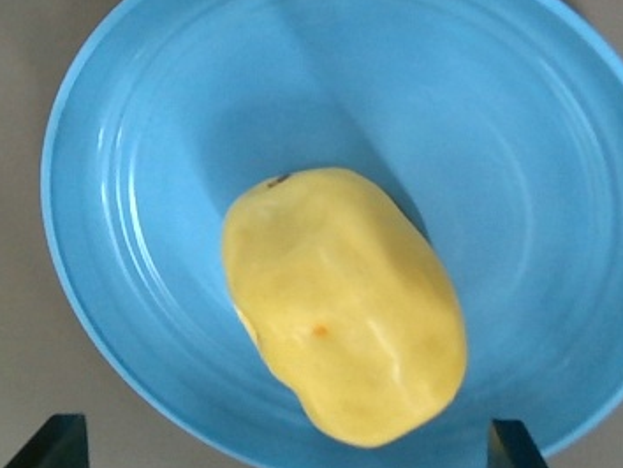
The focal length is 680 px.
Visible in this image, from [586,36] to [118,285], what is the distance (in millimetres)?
173

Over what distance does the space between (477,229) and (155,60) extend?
112 millimetres

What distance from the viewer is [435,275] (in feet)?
0.642

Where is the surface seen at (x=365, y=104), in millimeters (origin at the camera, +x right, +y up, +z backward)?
(16, 39, -203)

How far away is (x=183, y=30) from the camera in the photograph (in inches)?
7.70

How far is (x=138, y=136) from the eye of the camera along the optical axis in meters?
0.220

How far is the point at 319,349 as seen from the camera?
0.622 feet

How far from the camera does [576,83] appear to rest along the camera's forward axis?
182 millimetres

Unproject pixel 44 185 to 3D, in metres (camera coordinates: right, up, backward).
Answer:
(-0.084, 0.016, -0.218)

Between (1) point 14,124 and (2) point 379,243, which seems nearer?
(2) point 379,243

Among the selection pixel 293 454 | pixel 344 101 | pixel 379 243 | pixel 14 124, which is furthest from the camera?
pixel 293 454

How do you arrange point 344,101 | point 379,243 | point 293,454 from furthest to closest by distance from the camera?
point 293,454 → point 344,101 → point 379,243

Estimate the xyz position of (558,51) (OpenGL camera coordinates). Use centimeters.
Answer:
(6.7, 4.9, -17.7)

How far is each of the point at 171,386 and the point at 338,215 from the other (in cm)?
11.5

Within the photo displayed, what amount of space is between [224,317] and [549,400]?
117mm

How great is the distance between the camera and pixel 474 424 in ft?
0.801

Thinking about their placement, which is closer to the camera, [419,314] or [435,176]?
[419,314]

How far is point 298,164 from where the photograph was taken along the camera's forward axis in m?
0.218

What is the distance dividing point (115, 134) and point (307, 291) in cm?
8.5

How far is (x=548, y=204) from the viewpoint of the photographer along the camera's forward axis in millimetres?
206

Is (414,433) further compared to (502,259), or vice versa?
(414,433)

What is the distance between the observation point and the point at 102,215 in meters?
0.234

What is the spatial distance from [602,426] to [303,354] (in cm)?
13.1
